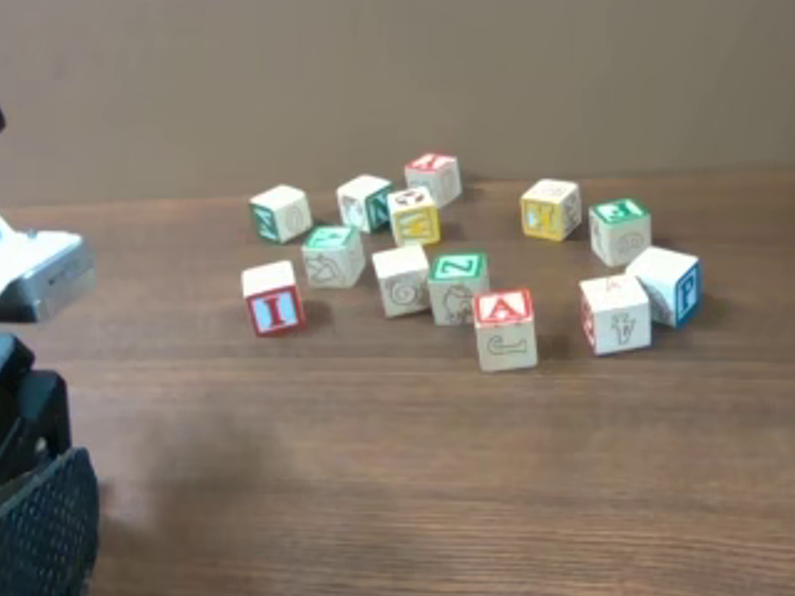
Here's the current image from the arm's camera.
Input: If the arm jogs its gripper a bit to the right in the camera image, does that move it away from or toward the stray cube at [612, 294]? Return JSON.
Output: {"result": "toward"}
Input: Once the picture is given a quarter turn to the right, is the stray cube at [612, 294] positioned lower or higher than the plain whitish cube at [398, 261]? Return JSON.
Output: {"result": "lower"}
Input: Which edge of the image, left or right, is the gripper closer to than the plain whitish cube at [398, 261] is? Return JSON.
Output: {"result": "right"}
